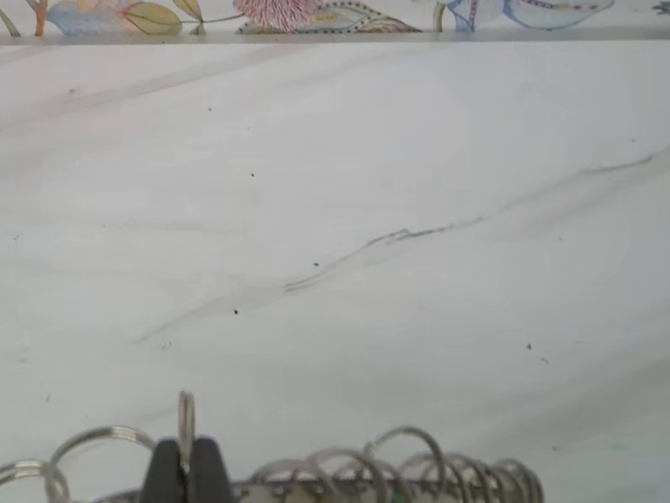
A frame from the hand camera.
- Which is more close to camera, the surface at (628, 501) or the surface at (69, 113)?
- the surface at (628, 501)
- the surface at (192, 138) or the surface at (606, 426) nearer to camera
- the surface at (606, 426)
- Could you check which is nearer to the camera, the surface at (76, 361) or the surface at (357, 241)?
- the surface at (76, 361)
